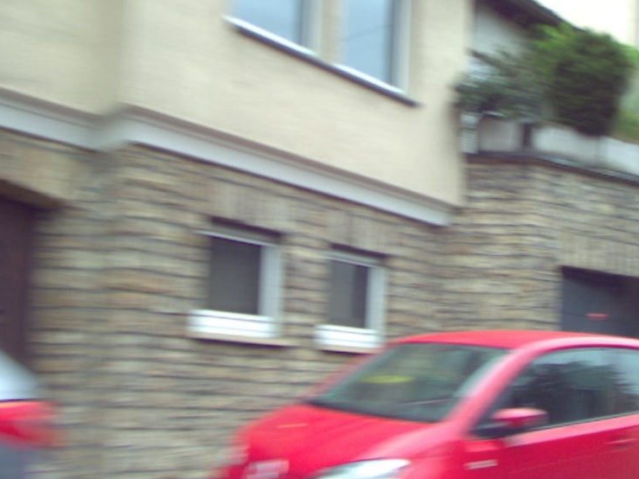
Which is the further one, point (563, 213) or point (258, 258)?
point (563, 213)

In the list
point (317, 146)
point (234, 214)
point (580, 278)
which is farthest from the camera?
point (580, 278)

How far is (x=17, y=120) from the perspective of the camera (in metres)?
6.73

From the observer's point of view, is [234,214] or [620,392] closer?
[620,392]

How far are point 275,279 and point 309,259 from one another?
0.38m

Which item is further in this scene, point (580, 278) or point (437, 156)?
point (580, 278)

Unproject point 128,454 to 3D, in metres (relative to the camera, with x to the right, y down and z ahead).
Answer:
(-1.52, 1.63, 6.64)

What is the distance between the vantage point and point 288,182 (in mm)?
8185

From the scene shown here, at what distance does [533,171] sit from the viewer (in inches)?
388

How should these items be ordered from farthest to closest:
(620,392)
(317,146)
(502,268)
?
(502,268) > (317,146) > (620,392)

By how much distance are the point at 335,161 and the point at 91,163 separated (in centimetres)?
236

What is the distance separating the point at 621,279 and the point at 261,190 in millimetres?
5412

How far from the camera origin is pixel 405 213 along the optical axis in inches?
372

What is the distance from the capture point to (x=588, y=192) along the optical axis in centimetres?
1024

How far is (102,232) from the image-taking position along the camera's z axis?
7142 mm

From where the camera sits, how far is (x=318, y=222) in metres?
8.44

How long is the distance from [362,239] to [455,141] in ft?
5.67

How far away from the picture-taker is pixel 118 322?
680 centimetres

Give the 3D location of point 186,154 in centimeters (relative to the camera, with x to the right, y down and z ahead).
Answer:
(-113, -68, 732)

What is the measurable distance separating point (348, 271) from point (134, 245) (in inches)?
118

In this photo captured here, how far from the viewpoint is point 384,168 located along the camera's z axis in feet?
29.0

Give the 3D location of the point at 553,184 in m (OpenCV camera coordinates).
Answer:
(2.67, -0.59, 9.98)

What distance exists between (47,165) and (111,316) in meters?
1.27
